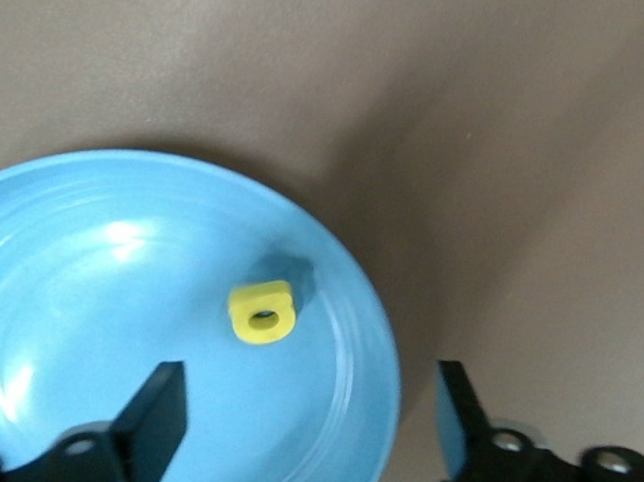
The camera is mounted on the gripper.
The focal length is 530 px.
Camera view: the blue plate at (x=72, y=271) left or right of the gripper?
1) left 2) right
1
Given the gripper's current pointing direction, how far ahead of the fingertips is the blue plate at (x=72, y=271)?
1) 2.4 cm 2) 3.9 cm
2
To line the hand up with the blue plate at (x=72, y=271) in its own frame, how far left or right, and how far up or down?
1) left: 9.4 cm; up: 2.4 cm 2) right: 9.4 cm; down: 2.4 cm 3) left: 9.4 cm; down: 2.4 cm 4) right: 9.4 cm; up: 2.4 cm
1
